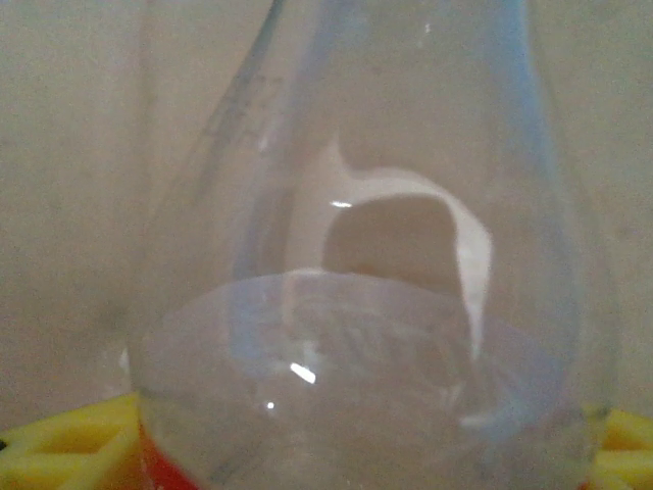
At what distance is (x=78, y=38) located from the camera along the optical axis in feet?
1.005

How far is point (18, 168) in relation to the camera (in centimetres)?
29.8

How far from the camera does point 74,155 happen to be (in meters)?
0.309

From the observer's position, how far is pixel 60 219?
293 millimetres

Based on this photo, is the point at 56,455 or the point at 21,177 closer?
the point at 56,455

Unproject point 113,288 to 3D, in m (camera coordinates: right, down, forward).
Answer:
(-0.154, 0.028, 0.285)

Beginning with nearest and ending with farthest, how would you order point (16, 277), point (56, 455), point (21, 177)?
point (56, 455) < point (16, 277) < point (21, 177)

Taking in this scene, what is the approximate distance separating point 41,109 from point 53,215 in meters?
0.088

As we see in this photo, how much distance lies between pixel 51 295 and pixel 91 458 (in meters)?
0.258

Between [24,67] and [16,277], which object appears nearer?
[16,277]

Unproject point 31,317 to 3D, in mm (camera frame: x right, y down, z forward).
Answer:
(-191, 44, 255)

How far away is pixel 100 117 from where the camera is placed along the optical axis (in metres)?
0.316

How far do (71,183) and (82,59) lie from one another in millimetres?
98

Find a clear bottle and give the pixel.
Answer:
(367, 306)

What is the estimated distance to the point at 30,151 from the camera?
0.303 m

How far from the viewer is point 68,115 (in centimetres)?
31.1

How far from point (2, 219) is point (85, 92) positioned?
0.115 meters

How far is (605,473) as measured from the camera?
0.057m
